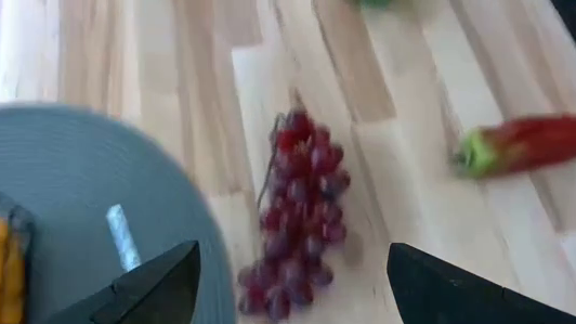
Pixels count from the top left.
the red pepper horizontal side vs hand = right
gripper advance to level with the red pepper (millimetres) = 160
the red pepper height off gripper centerline, wrist view (millimetres; use signs: + is up) = +6
